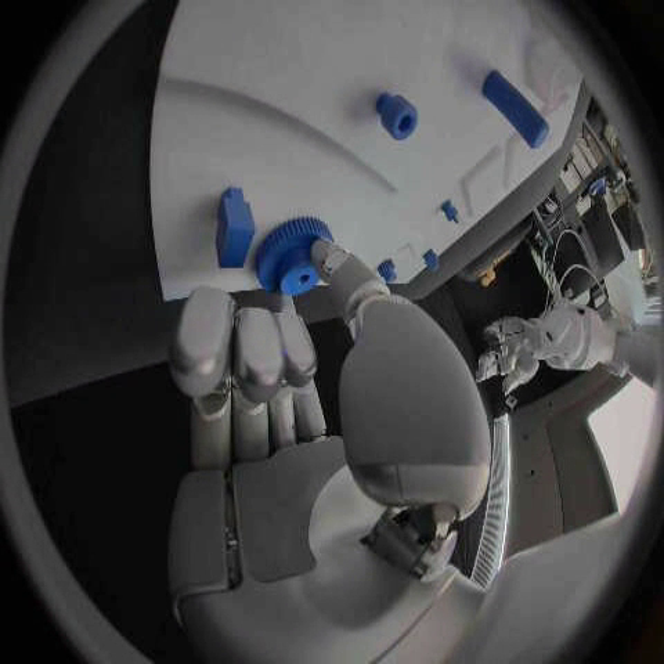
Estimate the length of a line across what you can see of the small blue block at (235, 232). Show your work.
True size ≈ 3.0 cm
Edge pixels: (235, 188), (235, 266)
Size in pixels = 266 − 188 = 78 px
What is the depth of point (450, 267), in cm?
47.0
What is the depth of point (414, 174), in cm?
11.1
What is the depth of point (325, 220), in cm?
12.3
